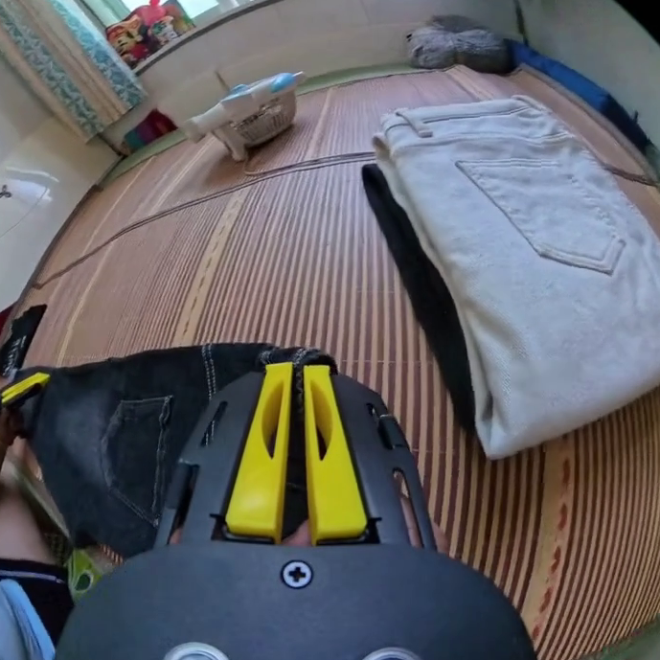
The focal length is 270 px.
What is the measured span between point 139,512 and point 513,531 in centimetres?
52.0

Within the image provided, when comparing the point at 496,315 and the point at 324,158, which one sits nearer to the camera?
the point at 496,315

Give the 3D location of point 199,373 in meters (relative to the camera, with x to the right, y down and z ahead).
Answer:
(-0.187, 0.059, 0.352)

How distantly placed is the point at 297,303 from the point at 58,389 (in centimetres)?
75.6

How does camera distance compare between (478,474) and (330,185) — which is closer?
(478,474)

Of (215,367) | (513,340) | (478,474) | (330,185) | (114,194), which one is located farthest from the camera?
(114,194)

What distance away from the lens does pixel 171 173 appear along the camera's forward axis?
1.000m

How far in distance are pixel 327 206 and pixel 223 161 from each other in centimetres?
66.0

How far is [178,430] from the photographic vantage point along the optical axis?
32.9 centimetres

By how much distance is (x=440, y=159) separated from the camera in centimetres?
32.0

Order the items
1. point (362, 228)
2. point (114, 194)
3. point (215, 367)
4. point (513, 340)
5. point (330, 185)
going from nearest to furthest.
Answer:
1. point (513, 340)
2. point (215, 367)
3. point (362, 228)
4. point (330, 185)
5. point (114, 194)

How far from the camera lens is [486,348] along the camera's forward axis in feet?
0.719

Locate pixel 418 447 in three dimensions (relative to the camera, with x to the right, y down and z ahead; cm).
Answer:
(10.3, 13.0, 27.8)

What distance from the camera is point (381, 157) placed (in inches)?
17.18

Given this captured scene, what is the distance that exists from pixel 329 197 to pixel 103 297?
0.715m

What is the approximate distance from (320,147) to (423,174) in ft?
1.641

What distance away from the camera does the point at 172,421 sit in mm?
338

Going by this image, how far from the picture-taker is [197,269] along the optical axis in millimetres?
545

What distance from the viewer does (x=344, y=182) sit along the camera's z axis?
0.551m

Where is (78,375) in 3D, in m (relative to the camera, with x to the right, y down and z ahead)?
(-0.651, 0.096, 0.493)

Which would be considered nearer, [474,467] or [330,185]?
[474,467]

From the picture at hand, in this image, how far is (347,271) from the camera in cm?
42.2

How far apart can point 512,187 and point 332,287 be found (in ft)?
0.975
